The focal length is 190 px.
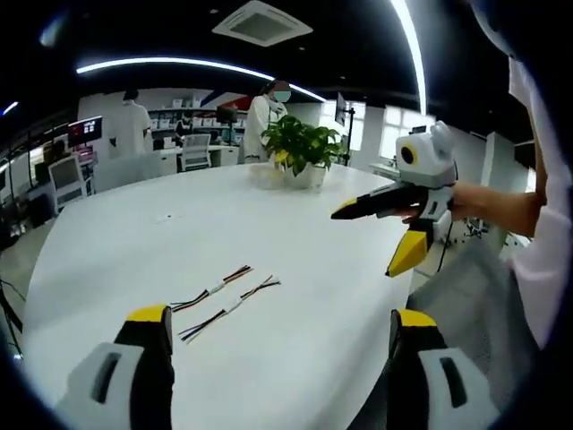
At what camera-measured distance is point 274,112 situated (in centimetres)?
168.4

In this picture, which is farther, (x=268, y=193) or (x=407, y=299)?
(x=268, y=193)

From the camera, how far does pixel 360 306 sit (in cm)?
26.9

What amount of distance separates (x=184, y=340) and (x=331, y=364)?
0.187 metres

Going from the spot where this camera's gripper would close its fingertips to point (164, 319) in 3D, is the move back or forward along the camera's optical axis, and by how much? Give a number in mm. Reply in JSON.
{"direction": "back", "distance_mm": 48}

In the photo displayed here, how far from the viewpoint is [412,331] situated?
0.216 feet

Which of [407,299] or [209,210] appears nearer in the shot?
[407,299]

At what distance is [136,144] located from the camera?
161.0 cm

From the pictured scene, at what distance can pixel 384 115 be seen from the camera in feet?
15.248

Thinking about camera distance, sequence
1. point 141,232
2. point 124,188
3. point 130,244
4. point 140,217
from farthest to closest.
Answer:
point 124,188
point 140,217
point 141,232
point 130,244

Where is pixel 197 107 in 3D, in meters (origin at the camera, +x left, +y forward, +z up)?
(2.839, 4.816, 3.746)

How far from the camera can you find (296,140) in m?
0.740

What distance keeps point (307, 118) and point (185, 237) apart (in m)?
7.136

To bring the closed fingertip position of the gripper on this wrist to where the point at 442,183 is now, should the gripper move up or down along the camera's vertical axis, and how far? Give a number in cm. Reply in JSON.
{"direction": "up", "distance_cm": 9.7}

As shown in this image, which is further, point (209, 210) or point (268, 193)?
point (268, 193)

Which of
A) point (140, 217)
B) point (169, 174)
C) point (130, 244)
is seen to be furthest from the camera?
point (169, 174)

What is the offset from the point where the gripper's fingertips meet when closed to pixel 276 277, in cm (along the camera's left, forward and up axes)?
(1.3, 19.8, -4.6)

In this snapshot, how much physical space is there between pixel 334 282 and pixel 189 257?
0.283m

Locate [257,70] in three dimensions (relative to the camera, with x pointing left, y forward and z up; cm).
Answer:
(79.1, 409.8, 438.5)

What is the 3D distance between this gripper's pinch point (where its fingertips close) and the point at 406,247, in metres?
0.112

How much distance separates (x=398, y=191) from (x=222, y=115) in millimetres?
5131

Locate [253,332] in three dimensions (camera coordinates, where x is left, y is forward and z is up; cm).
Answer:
(4.1, 21.6, -14.5)

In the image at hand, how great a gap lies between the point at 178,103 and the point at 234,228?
6.408 metres

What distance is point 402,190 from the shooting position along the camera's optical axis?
216 mm

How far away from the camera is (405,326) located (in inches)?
2.84

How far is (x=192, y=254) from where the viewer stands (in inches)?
13.68

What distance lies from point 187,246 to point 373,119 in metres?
6.421
